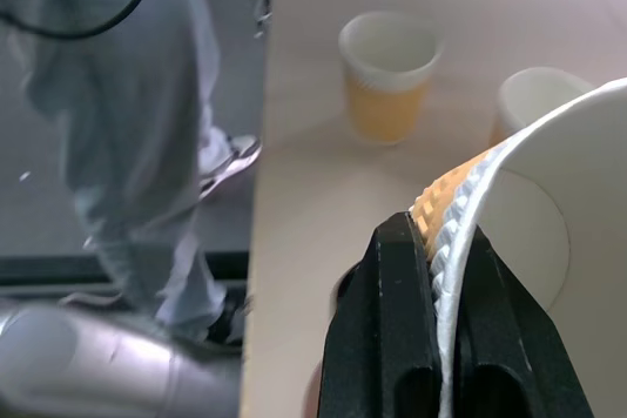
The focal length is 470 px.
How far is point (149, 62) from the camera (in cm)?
51.4
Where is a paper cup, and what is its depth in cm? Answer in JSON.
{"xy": [397, 86], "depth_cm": 34.2}
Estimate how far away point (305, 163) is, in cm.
37.3
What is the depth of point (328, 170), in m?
0.371
